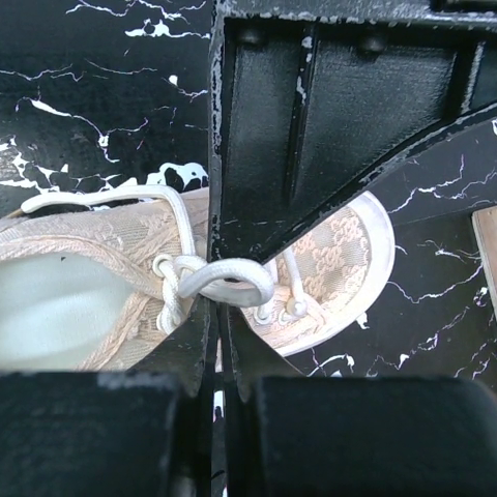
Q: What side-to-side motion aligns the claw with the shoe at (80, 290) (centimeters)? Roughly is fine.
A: Left by 5 cm
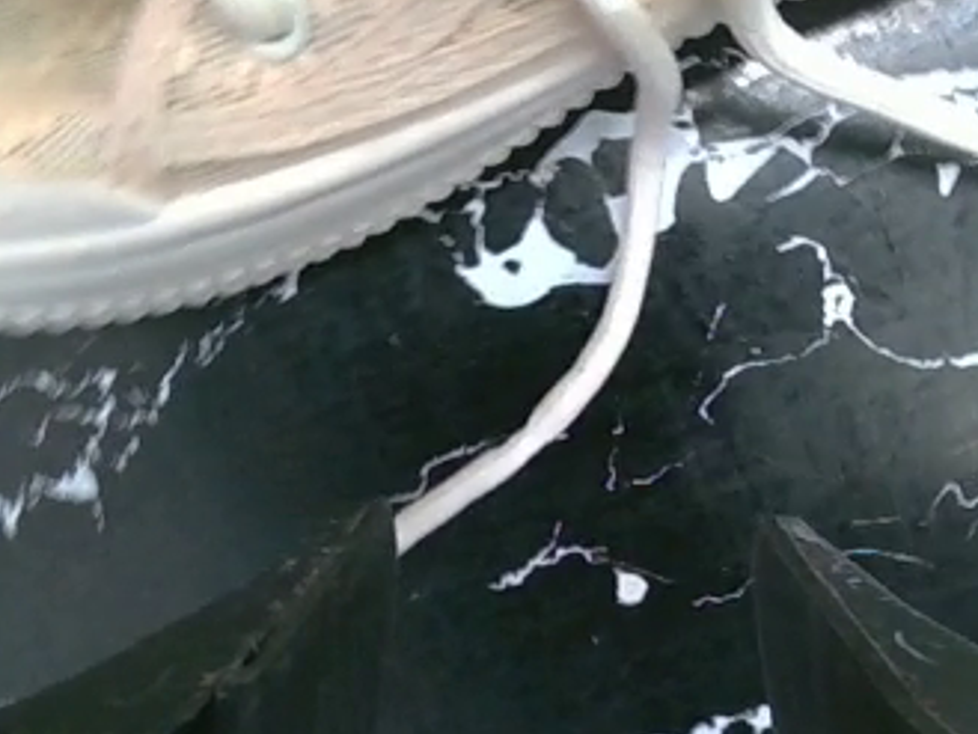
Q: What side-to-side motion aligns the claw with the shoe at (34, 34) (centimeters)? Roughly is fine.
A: Left by 7 cm
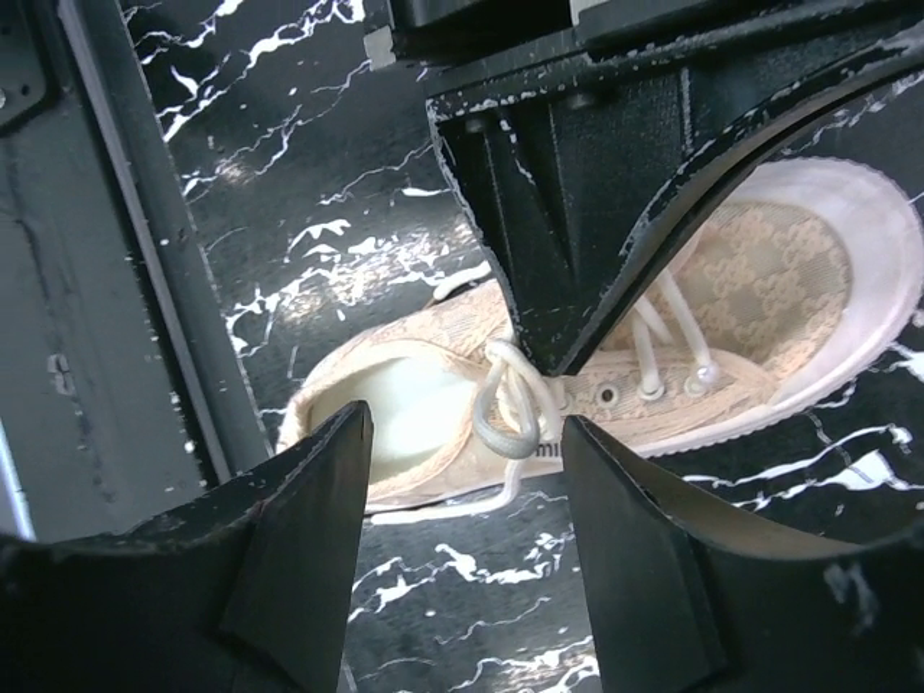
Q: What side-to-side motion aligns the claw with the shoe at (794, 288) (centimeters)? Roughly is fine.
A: Right by 12 cm
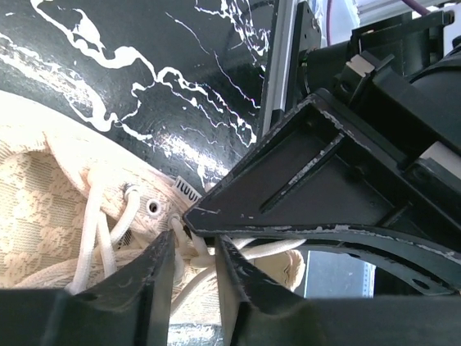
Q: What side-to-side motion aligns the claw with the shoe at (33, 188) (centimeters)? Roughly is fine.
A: Left by 7 cm
